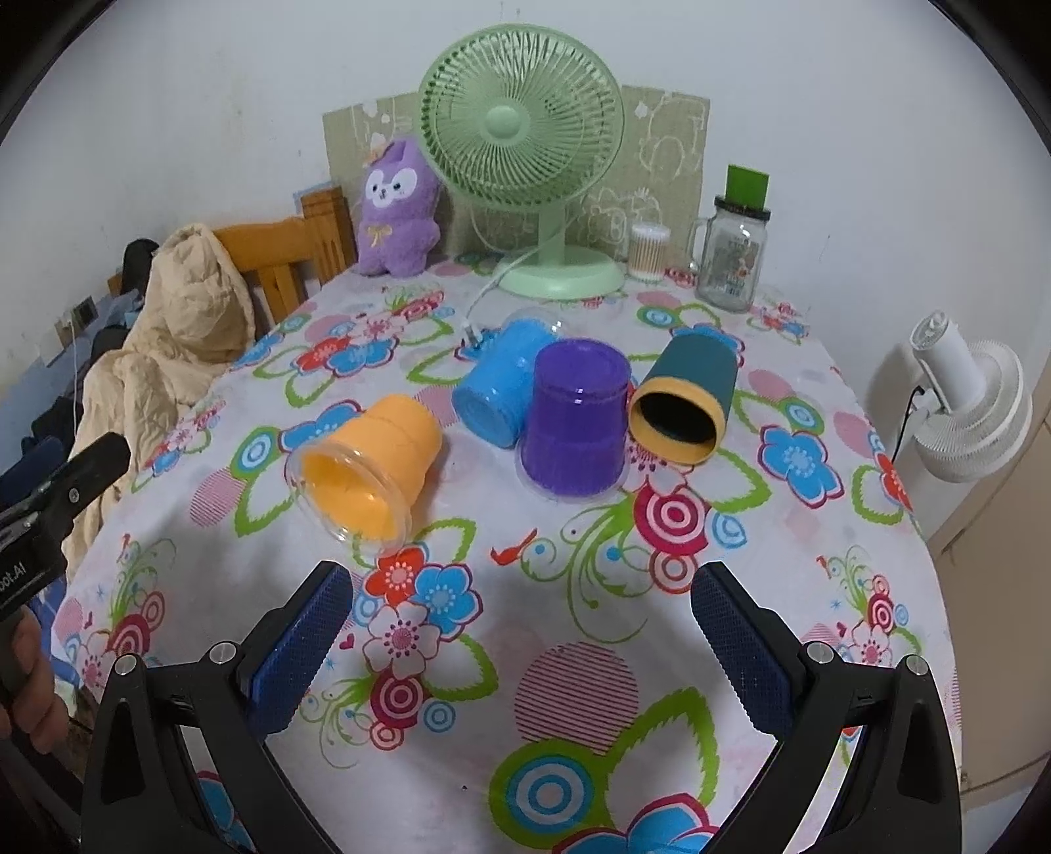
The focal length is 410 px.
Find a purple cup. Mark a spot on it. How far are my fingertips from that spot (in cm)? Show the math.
Where the fingertips would meet: pixel (525, 561), depth: about 12.9 cm
Purple cup: pixel (578, 413), depth: about 20.5 cm
Ahead = object depth - fingertip depth = 20.5 - 12.9 = 7.6 cm
Right of the fingertips: about 2.8 cm
Down from the fingertips: about -5.5 cm
Total distance = sqrt(ahead^2 + right^2 + down^2) = sqrt(7.6^2 + 2.8^2 + (-5.5)^2) = 9.8 cm
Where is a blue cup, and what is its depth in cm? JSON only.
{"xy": [494, 395], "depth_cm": 24.5}
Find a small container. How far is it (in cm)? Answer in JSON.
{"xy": [735, 235], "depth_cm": 37.8}
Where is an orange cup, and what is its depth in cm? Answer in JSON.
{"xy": [366, 452], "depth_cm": 18.9}
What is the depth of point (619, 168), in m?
0.460
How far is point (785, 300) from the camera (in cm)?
48.7
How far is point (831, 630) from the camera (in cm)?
16.6
